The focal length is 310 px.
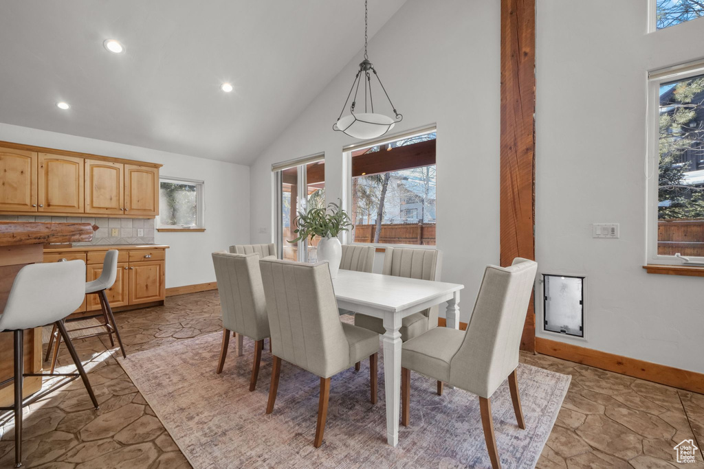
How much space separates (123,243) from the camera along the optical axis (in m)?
4.43

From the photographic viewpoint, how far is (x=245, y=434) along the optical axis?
1.65 m

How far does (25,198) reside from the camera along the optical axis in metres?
3.51

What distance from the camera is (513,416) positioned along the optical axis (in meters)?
1.79

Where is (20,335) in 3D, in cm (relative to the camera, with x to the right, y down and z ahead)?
(-158, 48, 150)

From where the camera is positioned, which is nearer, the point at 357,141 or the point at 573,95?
the point at 573,95

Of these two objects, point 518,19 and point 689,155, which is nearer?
point 689,155

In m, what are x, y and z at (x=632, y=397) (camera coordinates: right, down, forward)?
(1.80, 1.05, 2.02)

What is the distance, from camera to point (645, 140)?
7.32 ft

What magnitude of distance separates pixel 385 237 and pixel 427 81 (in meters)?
1.83

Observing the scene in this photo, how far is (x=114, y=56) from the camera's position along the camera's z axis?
319 cm

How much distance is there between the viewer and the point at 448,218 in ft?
10.7

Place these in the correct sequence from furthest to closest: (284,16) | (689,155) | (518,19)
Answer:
(284,16) > (518,19) > (689,155)

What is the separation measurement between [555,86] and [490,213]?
3.78ft

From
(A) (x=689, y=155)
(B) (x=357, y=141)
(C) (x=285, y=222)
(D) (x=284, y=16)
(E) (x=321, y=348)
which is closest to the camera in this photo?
(E) (x=321, y=348)

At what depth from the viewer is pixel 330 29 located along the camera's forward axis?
3.67 metres

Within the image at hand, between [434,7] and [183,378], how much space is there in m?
4.18

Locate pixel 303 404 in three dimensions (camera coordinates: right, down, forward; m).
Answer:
(-0.30, 1.05, 1.94)

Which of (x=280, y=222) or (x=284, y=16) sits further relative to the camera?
(x=280, y=222)

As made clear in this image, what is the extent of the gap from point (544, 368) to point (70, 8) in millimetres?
4921

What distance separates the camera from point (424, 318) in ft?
7.70

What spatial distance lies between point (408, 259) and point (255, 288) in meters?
1.29

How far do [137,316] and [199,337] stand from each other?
1378 millimetres
